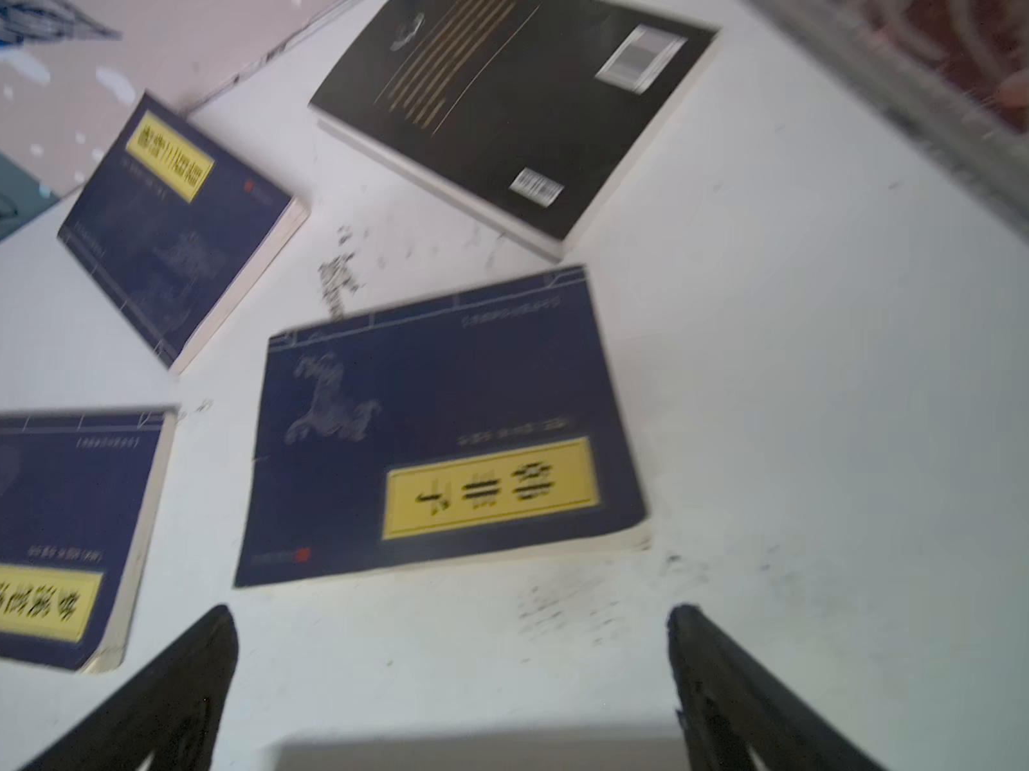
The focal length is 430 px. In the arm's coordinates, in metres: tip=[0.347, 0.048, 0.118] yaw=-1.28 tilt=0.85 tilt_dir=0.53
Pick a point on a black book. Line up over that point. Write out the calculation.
Black book: at (509, 100)
Where the gripper would land: (517, 589)
Gap right in the image ≈ 0.009 m
Gap up in the image ≈ 0.247 m
Image right, in the arm's axes = (cos(yaw), sin(yaw)) = (cos(-1.28), sin(-1.28)) = (0.287, -0.958)
Image up, in the arm's axes = (-sin(yaw), cos(yaw)) = (0.958, 0.287)
Move = gap right * image right + gap up * image up = 0.009 * (0.287, -0.958) + 0.247 * (0.958, 0.287) = (0.239, 0.062) m
Goal = tip + move = (0.347, 0.048) + (0.239, 0.062) = (0.586, 0.110) m
Distance to move = sqrt(0.239^2 + 0.062^2) = 0.247 m
Lined up already (within 0.02 m)? 0.247 >= 0.02, so no
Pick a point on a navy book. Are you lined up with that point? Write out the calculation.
Navy book: at (16, 571)
Where the gripper would land: (517, 589)
Gap right in the image ≈ -0.294 m
Gap up in the image ≈ 0.001 m
Image right, in the arm's axes = (cos(yaw), sin(yaw)) = (cos(-1.28), sin(-1.28)) = (0.287, -0.958)
Image up, in the arm's axes = (-sin(yaw), cos(yaw)) = (0.958, 0.287)
Move = gap right * image right + gap up * image up = -0.294 * (0.287, -0.958) + 0.001 * (0.958, 0.287) = (-0.083, 0.282) m
Goal = tip + move = (0.347, 0.048) + (-0.083, 0.282) = (0.264, 0.330) m
Distance to move = sqrt((-0.083)^2 + 0.282^2) = 0.294 m
Lined up (within 0.02 m)? 0.294 >= 0.02, so no
